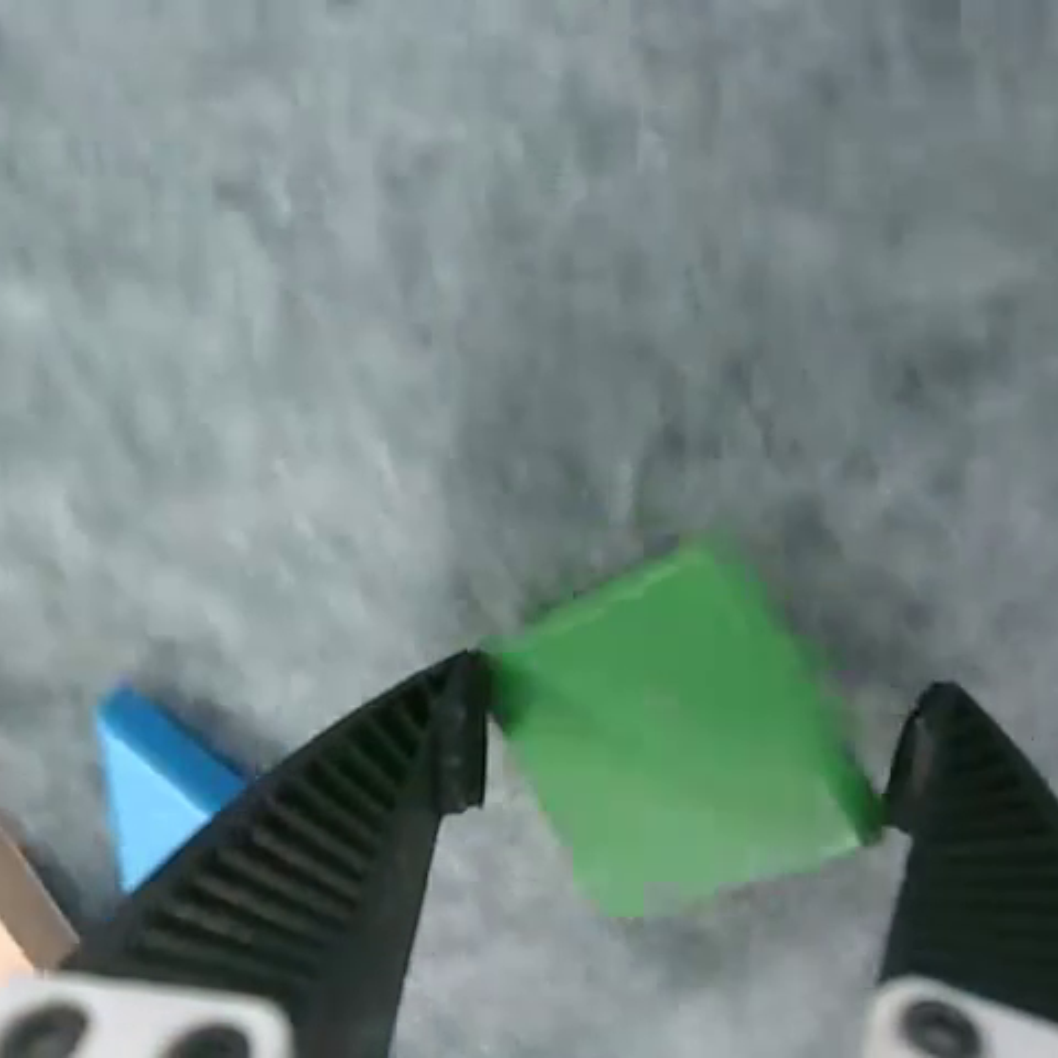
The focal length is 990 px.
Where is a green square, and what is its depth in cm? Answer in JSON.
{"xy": [682, 728], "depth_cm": 12.0}
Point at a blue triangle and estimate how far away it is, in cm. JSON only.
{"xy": [157, 774], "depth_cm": 12.5}
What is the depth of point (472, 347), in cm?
11.3
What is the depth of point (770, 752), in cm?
11.8
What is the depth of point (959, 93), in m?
0.102
